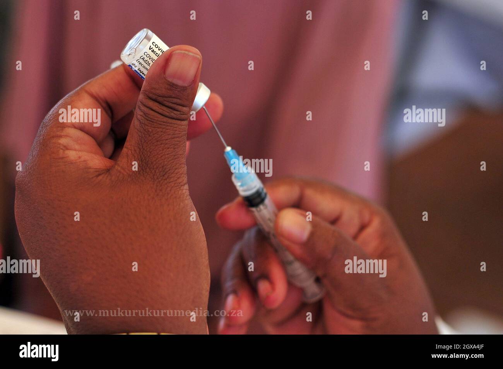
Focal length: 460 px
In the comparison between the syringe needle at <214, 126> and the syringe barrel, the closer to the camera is the syringe needle.
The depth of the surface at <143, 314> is 16.0 centimetres.
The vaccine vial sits 16.8 centimetres from the camera.
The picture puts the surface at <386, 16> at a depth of 30.4 centimetres.
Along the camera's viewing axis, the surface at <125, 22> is 27.4 centimetres out.
